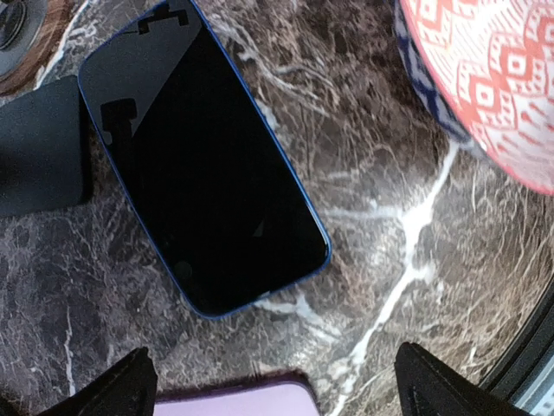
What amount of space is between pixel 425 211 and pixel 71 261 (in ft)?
0.614

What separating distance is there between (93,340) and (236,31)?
186mm

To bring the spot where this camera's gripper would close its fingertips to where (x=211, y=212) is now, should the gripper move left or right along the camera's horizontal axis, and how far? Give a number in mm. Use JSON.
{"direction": "left", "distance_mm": 27}

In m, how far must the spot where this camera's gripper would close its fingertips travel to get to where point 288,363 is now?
0.052

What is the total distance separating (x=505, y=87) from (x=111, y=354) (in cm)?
25.9

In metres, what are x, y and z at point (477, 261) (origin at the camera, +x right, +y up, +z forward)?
(0.108, -0.027, 0.127)

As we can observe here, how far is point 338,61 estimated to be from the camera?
0.122 m

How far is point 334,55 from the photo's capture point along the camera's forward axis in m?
0.122

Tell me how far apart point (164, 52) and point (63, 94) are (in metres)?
0.062

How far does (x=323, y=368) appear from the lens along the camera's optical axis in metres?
0.137

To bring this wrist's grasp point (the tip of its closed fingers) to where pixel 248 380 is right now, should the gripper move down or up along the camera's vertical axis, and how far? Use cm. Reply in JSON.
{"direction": "down", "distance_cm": 3.8}

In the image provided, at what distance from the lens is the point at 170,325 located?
0.140 meters

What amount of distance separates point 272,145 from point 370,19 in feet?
0.267

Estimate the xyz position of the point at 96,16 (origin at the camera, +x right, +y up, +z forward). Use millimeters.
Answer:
(-99, 110, 125)

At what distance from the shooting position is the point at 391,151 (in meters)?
0.125

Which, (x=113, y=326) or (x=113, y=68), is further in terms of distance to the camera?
(x=113, y=326)

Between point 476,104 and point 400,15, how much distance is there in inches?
2.71

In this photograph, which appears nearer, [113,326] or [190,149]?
[190,149]

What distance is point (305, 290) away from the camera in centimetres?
13.3

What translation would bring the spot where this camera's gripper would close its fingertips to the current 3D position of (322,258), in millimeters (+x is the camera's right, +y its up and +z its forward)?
(20, 33, 30)

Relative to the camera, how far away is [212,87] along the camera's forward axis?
119 millimetres

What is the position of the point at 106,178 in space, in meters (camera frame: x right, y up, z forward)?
(-0.082, 0.016, 0.134)

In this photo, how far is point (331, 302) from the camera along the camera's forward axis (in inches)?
5.25

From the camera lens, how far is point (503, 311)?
5.05 inches
